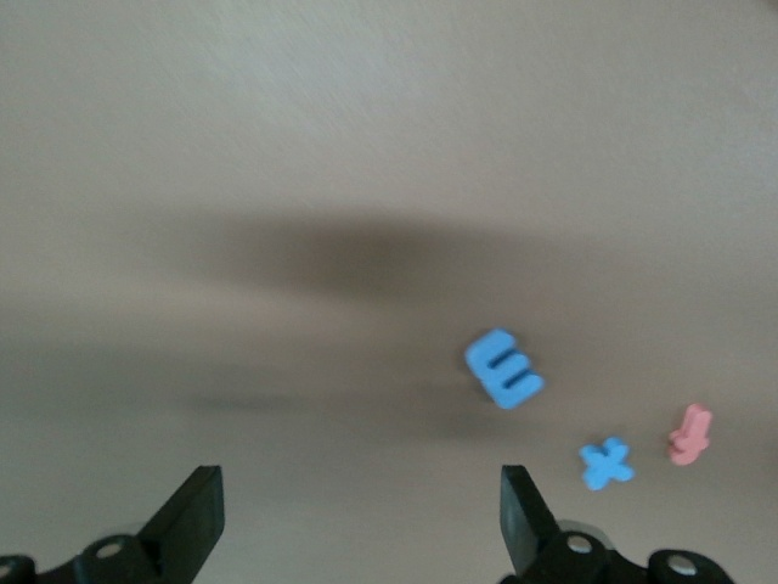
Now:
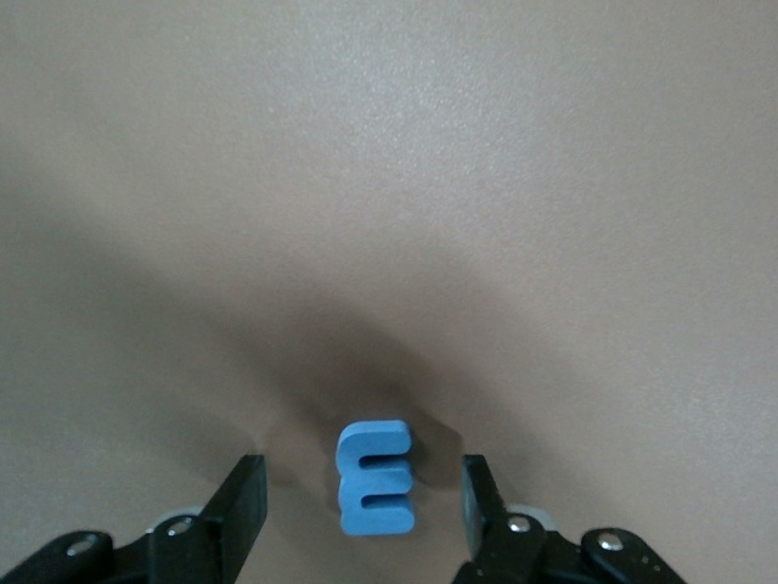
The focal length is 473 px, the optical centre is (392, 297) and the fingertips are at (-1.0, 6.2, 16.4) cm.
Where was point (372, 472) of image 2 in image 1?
[500, 367]
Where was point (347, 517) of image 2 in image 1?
[499, 399]
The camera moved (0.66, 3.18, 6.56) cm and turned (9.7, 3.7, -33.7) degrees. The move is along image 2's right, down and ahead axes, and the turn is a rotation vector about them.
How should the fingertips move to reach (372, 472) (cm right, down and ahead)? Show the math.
In image 1: (500, 367)
Lens distortion: small
Without the rotation = (500, 367) rotated by (-9.7, -3.7, 33.7) degrees = (392, 488)
Disparity in x = 392 − 372 = 20 px
Pixels from centre = 392 − 392 = 0 px
Depth = (focal length × move right − pixels from centre × move ahead) ÷ disparity = (473 × 0.66 − 0 × 6.56) ÷ 20 = (312.18 − 0) ÷ 20 = 312.18 ÷ 20 = 15.6 cm
Right of the camera = (x − centre x) × depth ÷ focal length = (372 − 392) × 15.6 ÷ 473 = -0.7 cm
Down from the camera = (y − centre y) × depth ÷ focal length = (472 − 297) × 15.6 ÷ 473 = 5.8 cm
Offset = (right, down, depth) − fingertips = (-0.7, 5.8, 15.6) − (-1.0, 6.2, 16.4) = (0.3, -0.4, -0.8) cm
Would the fingertips close on that exact spot? yes
